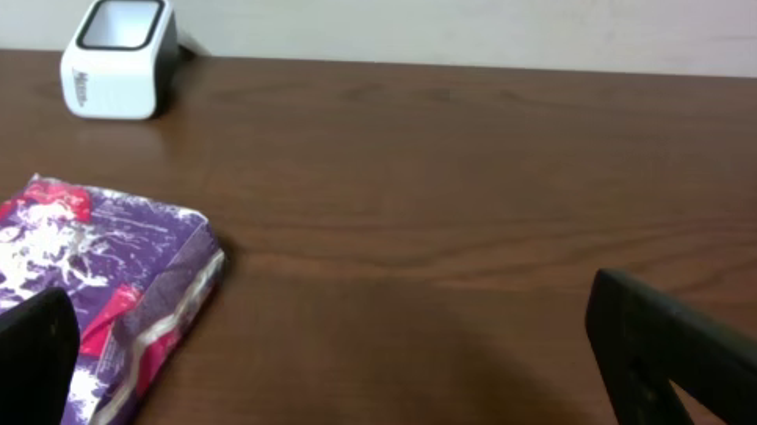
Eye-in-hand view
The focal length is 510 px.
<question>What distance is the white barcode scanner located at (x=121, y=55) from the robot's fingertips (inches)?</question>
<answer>16.7 inches</answer>
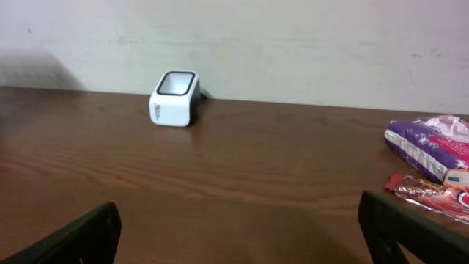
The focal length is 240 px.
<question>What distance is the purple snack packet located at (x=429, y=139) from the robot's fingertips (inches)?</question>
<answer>15.7 inches</answer>
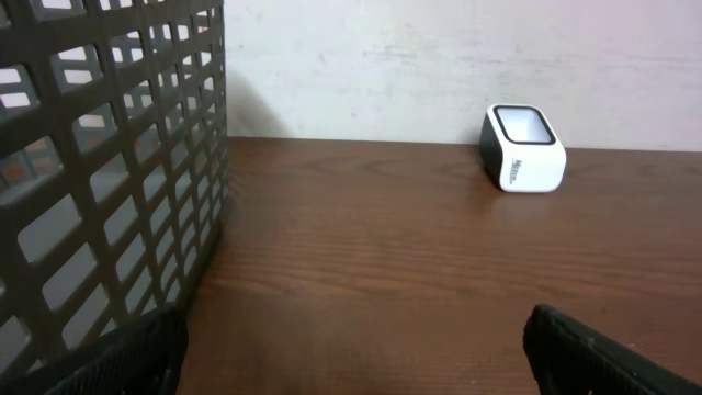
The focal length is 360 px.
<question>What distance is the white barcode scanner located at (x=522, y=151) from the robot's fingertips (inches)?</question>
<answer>17.5 inches</answer>
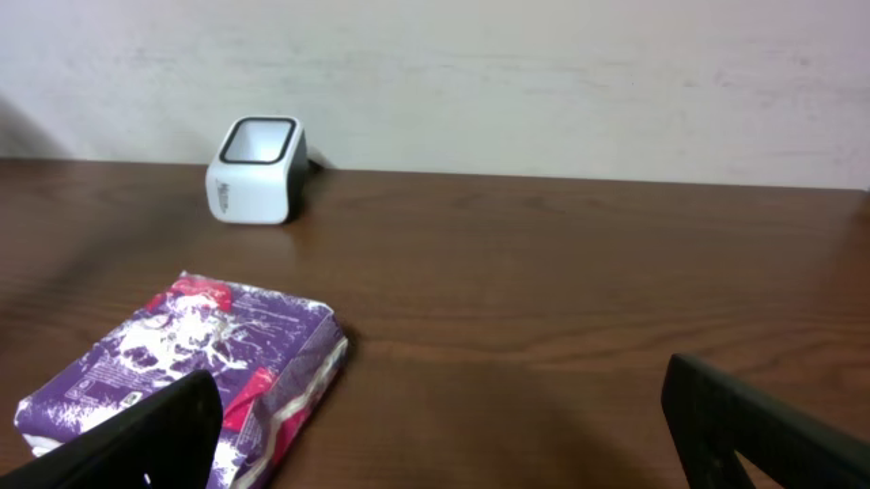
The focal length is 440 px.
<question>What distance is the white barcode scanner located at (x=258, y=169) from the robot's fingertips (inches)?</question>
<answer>16.6 inches</answer>
